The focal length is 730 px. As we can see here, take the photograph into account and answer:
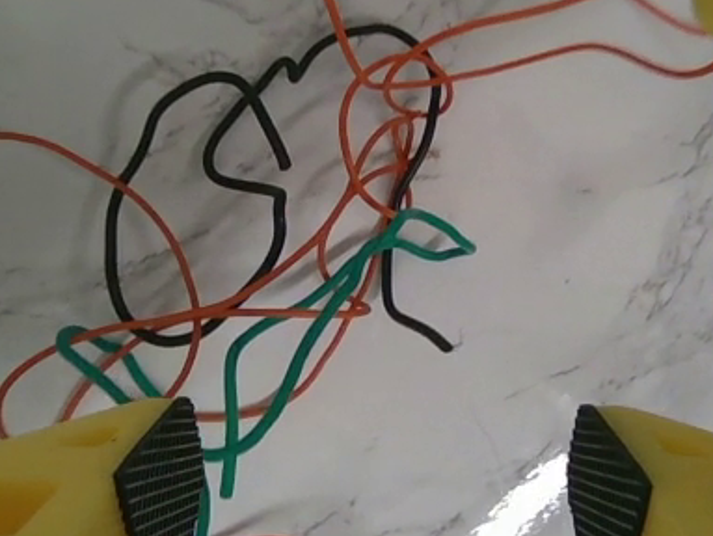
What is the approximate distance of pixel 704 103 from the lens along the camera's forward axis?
230 millimetres

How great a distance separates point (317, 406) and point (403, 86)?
92 mm

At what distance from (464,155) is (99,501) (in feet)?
0.524

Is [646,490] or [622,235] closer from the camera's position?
[646,490]

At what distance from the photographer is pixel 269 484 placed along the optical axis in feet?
0.629

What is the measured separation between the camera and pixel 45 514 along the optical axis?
6.8 cm

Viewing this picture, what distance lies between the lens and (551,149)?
216mm

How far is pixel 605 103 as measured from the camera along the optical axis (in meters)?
0.221

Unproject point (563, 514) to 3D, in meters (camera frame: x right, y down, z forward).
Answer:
(0.059, 0.070, 0.210)

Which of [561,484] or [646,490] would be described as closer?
[646,490]

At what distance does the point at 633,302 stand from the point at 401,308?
0.243 ft

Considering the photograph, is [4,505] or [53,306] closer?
[4,505]

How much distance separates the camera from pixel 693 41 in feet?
0.754

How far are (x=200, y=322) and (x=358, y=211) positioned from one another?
5.2 cm

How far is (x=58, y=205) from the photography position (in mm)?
183

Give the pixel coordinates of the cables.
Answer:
[349, 200]

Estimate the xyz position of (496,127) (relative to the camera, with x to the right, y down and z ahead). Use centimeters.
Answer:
(4.1, -4.2, 21.2)

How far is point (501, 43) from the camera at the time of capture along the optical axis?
0.214 metres
